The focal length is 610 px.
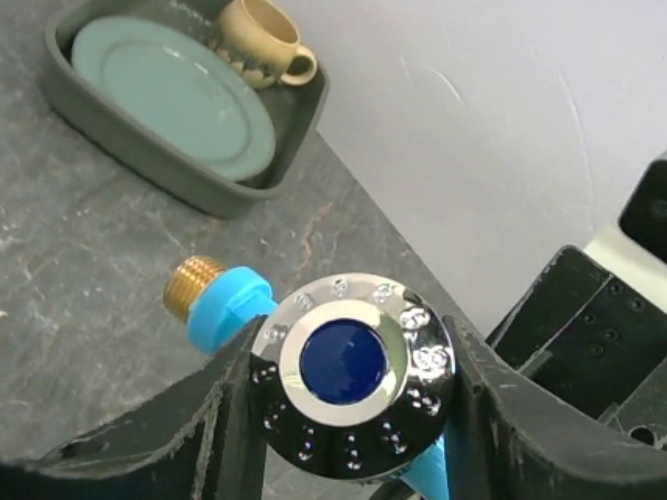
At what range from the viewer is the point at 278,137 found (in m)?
0.73

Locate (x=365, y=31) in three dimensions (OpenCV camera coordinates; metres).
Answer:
(0.043, -0.289, 0.812)

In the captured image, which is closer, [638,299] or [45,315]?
[638,299]

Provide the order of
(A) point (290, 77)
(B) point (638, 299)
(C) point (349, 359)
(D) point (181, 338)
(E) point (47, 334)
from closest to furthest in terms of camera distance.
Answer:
(C) point (349, 359) < (B) point (638, 299) < (E) point (47, 334) < (D) point (181, 338) < (A) point (290, 77)

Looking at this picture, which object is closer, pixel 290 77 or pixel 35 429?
pixel 35 429

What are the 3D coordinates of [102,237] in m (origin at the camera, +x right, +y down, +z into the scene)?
(-0.190, -0.010, 0.513)

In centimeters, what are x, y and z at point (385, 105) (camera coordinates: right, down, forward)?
(7.1, -19.6, 82.5)

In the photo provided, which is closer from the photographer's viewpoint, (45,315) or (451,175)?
(45,315)

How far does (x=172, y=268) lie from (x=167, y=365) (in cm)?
9.5

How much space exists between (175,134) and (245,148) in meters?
0.08

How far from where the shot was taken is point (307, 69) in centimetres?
79.6

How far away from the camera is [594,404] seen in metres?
0.21

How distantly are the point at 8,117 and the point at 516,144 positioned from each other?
55.1 centimetres

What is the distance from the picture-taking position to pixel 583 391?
0.700 ft

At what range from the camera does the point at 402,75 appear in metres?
0.80

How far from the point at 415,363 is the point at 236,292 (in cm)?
7.2

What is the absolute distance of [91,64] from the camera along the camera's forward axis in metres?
0.58

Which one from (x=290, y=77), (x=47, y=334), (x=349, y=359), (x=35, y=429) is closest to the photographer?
(x=349, y=359)

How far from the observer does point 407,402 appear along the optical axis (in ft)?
0.30

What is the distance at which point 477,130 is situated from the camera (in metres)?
0.77

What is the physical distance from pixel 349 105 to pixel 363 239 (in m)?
0.21

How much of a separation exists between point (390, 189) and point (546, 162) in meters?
0.22

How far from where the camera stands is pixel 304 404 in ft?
0.30
